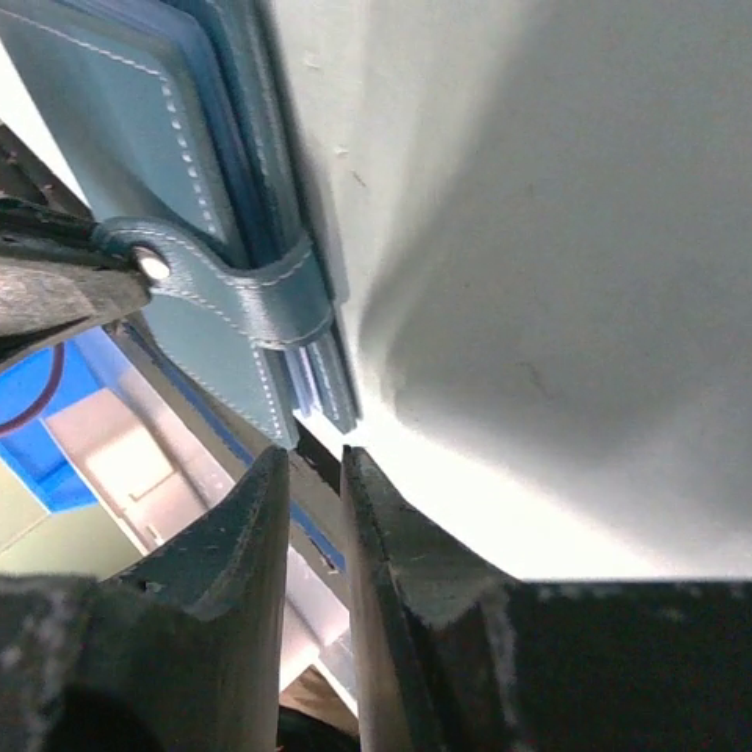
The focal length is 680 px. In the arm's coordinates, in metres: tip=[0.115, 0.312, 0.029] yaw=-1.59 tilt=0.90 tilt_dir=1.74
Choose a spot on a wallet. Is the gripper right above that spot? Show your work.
Wallet: at (148, 71)
Going straight down, the gripper lands at: (368, 416)
Offset right in the image ≈ -0.035 m
Offset up in the image ≈ 0.077 m
Image right, in the arm's axes = (cos(yaw), sin(yaw)) = (cos(-1.59), sin(-1.59)) = (-0.019, -1.000)
Image up, in the arm's axes = (-sin(yaw), cos(yaw)) = (1.000, -0.019)
Move = offset right · image right + offset up · image up = -0.035 · (-0.019, -1.000) + 0.077 · (1.000, -0.019) = (0.078, 0.034) m
Target = tip + move = (0.115, 0.312) + (0.078, 0.034) = (0.193, 0.346) m
Length of the move = √(0.078² + 0.034²) = 0.085 m
Lined up (within 0.02 m)? 0.085 ≥ 0.02, so no
